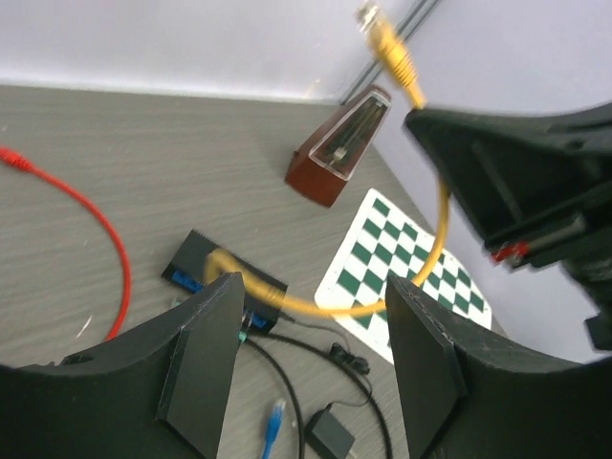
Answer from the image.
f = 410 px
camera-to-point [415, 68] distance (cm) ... 87.5
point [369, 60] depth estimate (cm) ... 92.2
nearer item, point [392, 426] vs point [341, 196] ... point [392, 426]
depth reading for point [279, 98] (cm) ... 83.8
